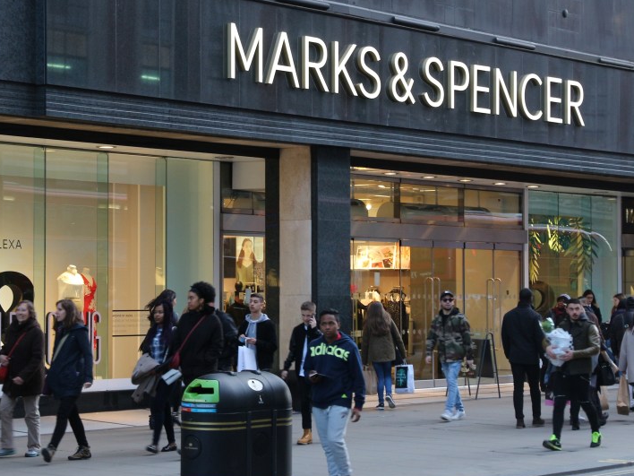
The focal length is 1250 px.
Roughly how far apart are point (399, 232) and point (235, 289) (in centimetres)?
394

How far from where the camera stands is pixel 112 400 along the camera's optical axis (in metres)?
19.1

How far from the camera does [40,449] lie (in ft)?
46.8

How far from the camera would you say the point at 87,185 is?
19.0m

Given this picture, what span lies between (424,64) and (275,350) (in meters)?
7.23

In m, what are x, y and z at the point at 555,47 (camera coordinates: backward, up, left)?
(-24.25, 3.67, -4.61)

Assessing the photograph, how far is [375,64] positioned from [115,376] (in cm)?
644

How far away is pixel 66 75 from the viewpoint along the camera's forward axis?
52.9 feet

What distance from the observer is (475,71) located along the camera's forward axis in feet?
71.1

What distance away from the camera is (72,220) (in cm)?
1886

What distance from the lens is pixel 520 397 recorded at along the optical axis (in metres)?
17.4

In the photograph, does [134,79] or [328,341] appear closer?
[328,341]

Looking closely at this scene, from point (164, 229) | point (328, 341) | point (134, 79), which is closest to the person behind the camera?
point (328, 341)

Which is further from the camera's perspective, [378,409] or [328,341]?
[378,409]

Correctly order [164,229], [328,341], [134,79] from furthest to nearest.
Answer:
[164,229]
[134,79]
[328,341]

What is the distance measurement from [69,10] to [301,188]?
5.01 meters

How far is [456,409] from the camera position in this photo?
18569mm

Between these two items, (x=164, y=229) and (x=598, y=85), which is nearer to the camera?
(x=164, y=229)

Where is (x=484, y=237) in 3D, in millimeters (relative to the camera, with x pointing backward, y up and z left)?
(-25036, 18, -3357)

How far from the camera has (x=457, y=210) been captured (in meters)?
24.4

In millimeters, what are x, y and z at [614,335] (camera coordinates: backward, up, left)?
(-20522, -1597, -4868)

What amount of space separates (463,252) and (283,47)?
758 centimetres

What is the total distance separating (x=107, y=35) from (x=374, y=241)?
25.6 ft
